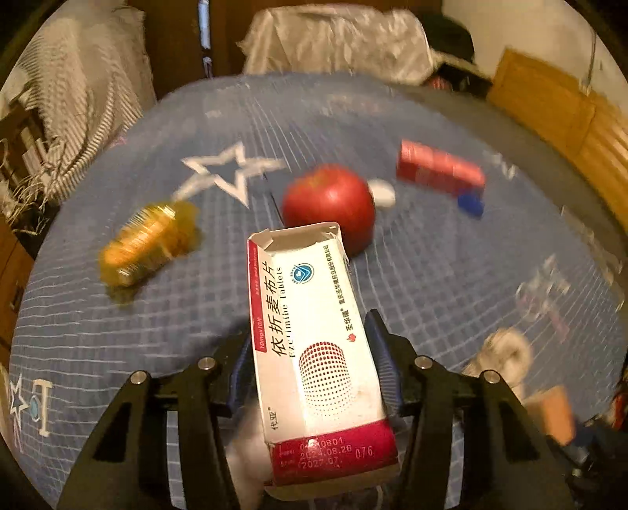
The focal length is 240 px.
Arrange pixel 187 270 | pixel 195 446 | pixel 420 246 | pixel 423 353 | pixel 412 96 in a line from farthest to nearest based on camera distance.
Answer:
1. pixel 412 96
2. pixel 420 246
3. pixel 187 270
4. pixel 423 353
5. pixel 195 446

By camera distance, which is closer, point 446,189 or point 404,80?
point 446,189

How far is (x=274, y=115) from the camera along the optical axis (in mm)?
410

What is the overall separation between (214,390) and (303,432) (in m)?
0.040

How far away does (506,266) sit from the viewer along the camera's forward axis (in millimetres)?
195

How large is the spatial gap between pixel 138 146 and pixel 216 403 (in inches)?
19.34

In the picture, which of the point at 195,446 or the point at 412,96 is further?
the point at 412,96

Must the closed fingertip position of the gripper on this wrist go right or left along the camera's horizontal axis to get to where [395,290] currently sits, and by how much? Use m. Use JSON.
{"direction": "right", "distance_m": 0.058}

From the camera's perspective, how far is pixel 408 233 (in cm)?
21.4

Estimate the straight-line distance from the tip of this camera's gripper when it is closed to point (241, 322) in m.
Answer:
0.049

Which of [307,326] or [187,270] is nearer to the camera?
[307,326]

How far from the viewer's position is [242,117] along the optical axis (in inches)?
15.61

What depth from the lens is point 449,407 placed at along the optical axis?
0.052 meters

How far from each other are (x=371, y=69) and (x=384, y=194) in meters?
1.355

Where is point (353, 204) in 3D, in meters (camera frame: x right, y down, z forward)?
(0.026, -0.039, 0.169)

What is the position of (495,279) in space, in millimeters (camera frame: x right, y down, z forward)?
(170, 19, 182)

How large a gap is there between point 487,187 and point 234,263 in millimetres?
378

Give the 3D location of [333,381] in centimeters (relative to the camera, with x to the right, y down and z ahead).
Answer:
(0.7, 5.1, 9.1)

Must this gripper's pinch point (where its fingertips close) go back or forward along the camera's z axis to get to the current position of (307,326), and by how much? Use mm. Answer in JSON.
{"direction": "back", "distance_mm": 22}

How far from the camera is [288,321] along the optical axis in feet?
0.364

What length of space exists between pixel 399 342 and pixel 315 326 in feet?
0.128

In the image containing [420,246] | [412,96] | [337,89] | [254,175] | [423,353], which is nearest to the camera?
[423,353]

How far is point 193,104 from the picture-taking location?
484mm

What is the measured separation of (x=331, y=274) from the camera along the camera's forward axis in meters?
0.121

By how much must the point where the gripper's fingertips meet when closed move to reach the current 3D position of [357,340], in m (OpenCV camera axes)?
(0.018, 0.001, -0.029)

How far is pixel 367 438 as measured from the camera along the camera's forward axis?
72 mm

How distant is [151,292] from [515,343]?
251mm
